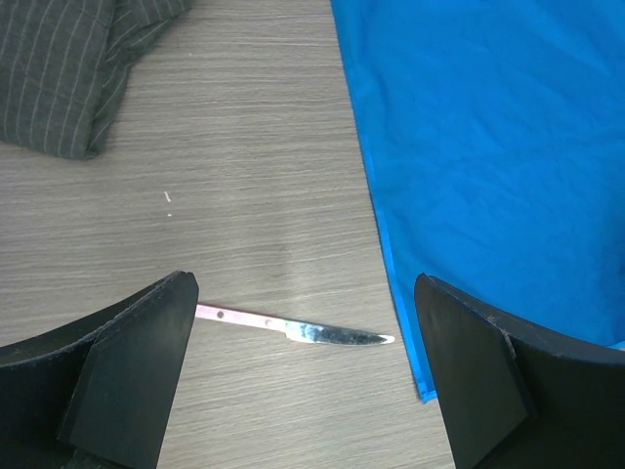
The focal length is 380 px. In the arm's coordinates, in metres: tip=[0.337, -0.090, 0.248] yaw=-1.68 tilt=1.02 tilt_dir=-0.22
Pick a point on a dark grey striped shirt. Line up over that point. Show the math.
Dark grey striped shirt: at (68, 51)
Where the gripper would land: (263, 286)
Gap right in the picture ~ -0.168 m
Gap up in the picture ~ 0.190 m
Picture right, in the arm's axes = (cos(yaw), sin(yaw)) = (cos(-1.68), sin(-1.68)) = (-0.109, -0.994)
Picture up, in the arm's axes = (-sin(yaw), cos(yaw)) = (0.994, -0.109)
Move = gap right * picture right + gap up * picture up = -0.168 * (-0.109, -0.994) + 0.190 * (0.994, -0.109) = (0.207, 0.146) m
Target = tip + move = (0.337, -0.090) + (0.207, 0.146) = (0.544, 0.056) m
Distance to move = sqrt(0.207**2 + 0.146**2) = 0.253 m
Lined up already (within 0.02 m)? 0.253 >= 0.02, so no
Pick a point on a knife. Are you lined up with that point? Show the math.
Knife: at (307, 332)
Where the gripper would land: (263, 286)
Gap right in the picture ~ 0.043 m
Gap up in the picture ~ -0.046 m
Picture right, in the arm's axes = (cos(yaw), sin(yaw)) = (cos(-1.68), sin(-1.68)) = (-0.109, -0.994)
Picture up, in the arm's axes = (-sin(yaw), cos(yaw)) = (0.994, -0.109)
Move = gap right * picture right + gap up * picture up = 0.043 * (-0.109, -0.994) + (-0.046) * (0.994, -0.109) = (-0.050, -0.038) m
Target = tip + move = (0.337, -0.090) + (-0.050, -0.038) = (0.287, -0.128) m
Distance to move = sqrt((-0.050)**2 + (-0.038)**2) = 0.063 m
Lined up (within 0.02 m)? 0.063 >= 0.02, so no
